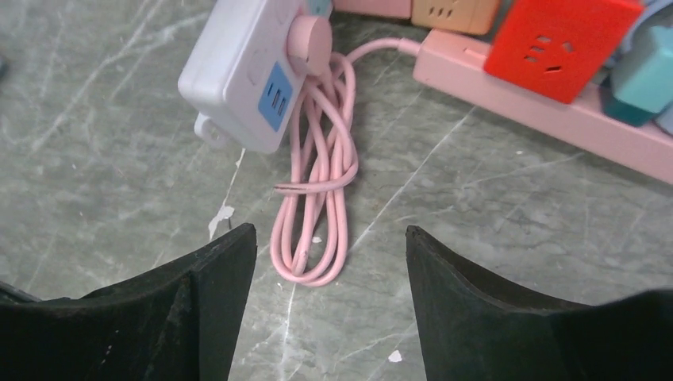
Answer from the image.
Left or right in the image: which way should the white power strip @ <239, 82> be moved to line up with the gripper?
=> right
Tell me: right or left, which direction moves the gripper away from the pink plug @ <309, 36>?
=> right
Moving 30 centimetres along the pointing direction, do the gripper's fingertips undershoot the pink plug @ <309, 36>?
=> no
